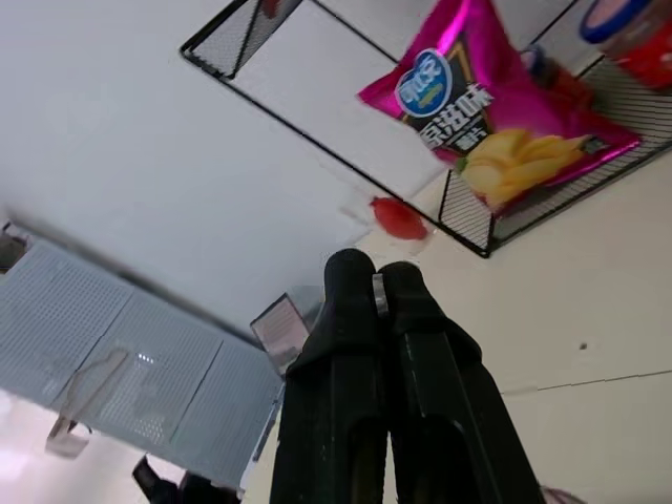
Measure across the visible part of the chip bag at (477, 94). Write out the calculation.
Real size ≈ 17.6 cm
Opposite edges: (414, 40), (572, 176)
Size in pixels = √((572 - 414)² + (176 - 40)²) = 208 px
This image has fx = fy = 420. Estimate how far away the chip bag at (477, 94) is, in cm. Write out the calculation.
Depth = focal length · real size / size in pixels = 420 · 17.6 / 208 = 35.5 cm
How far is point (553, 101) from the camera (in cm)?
31.6
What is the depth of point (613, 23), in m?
0.289
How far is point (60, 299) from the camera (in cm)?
140.1
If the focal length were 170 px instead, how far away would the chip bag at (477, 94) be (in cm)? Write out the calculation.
Depth = focal length · real size / size in pixels = 170 · 17.6 / 208 = 14.4 cm
